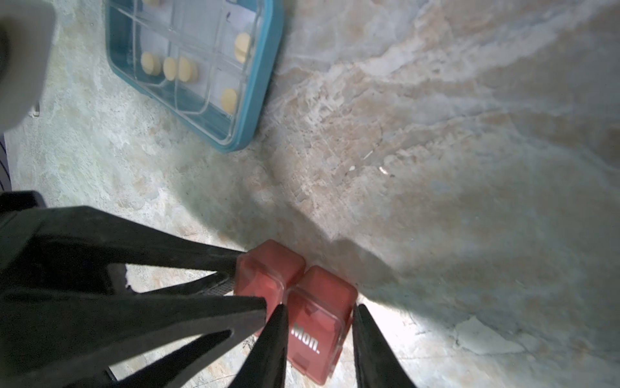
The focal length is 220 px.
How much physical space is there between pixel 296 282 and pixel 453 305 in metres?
0.07

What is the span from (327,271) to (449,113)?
3.19 inches

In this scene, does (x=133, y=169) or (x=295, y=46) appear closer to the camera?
(x=295, y=46)

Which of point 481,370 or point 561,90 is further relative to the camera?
point 481,370

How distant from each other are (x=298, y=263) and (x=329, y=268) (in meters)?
0.01

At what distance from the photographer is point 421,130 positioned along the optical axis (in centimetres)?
8.0

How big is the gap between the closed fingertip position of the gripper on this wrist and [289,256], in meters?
0.03

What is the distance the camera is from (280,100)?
0.337 feet

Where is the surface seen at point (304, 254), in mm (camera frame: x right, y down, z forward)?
(-4, 30, 114)

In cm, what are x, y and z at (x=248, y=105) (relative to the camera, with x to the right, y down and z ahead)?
(-2.9, -3.6, 9.8)

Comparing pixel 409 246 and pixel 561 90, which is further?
pixel 409 246

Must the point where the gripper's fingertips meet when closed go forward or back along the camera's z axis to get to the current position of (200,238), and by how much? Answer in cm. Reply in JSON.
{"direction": "forward", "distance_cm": 5.6}

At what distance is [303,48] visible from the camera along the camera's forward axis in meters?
0.09

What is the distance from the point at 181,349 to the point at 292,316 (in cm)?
4.8

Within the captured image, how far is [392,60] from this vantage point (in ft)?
0.26

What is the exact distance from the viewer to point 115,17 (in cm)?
12.4

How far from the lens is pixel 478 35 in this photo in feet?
0.23

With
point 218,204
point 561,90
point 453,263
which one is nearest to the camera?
point 561,90

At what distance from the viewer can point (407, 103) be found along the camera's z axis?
0.08 meters

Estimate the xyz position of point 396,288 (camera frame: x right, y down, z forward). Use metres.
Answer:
(0.036, 0.039, 0.096)

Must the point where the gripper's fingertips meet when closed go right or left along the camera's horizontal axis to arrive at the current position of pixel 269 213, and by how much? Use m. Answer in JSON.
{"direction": "left", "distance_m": 0.025}

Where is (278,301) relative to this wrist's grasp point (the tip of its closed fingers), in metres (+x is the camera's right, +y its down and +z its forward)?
(-0.017, -0.004, 0.004)

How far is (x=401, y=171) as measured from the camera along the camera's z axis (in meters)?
0.09

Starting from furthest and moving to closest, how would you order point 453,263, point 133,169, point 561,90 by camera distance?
point 133,169
point 453,263
point 561,90

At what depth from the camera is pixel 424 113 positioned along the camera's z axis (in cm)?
7.9

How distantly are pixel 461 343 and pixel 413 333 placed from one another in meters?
0.02
